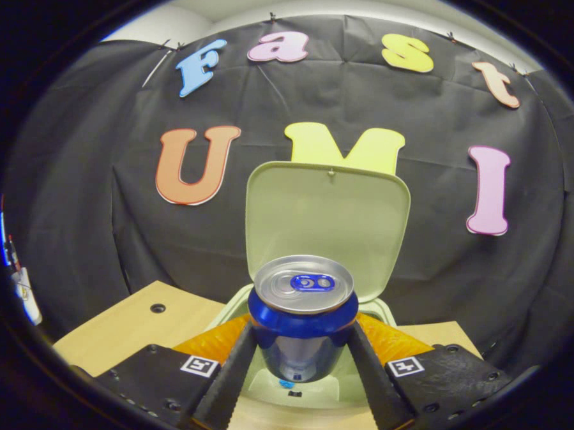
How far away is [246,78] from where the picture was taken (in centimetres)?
57.0

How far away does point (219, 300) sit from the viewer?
643 millimetres

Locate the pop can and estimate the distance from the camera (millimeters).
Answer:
[302,314], 87 millimeters

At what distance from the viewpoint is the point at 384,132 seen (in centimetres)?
49.6

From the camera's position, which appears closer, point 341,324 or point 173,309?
point 341,324

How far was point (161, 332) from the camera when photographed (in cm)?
40.5

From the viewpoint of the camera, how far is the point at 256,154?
591 millimetres

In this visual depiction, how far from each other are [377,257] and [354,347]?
6.25 inches

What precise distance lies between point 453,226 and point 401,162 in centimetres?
25.8

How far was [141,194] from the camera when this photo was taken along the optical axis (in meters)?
0.633

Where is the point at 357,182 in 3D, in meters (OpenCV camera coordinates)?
(0.077, -0.042, 0.213)

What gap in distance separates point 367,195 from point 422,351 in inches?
7.35

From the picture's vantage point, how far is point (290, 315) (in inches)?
3.46

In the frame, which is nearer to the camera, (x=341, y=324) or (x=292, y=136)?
(x=341, y=324)

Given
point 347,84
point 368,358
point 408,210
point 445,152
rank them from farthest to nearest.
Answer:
point 347,84 > point 445,152 > point 408,210 > point 368,358

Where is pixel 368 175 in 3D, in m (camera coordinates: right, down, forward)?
(0.089, -0.050, 0.208)

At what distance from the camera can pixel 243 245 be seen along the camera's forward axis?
60.4 centimetres

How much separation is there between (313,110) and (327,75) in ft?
0.570
